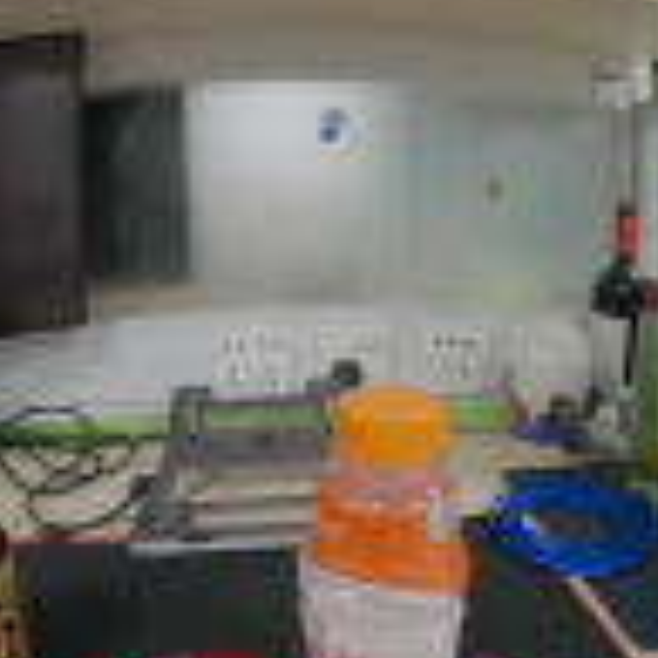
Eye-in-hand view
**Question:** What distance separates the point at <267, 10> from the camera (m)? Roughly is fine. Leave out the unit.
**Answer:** 0.54

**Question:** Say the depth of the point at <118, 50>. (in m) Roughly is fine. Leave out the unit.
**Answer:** 0.59

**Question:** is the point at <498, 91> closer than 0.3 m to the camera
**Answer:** no

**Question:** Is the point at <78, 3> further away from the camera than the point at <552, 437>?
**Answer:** no

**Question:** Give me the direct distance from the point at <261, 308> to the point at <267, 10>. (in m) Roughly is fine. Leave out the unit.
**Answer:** 0.33

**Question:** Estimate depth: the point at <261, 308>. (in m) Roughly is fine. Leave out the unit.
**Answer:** 0.67

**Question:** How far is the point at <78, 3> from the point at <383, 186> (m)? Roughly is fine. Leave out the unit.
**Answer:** 0.39

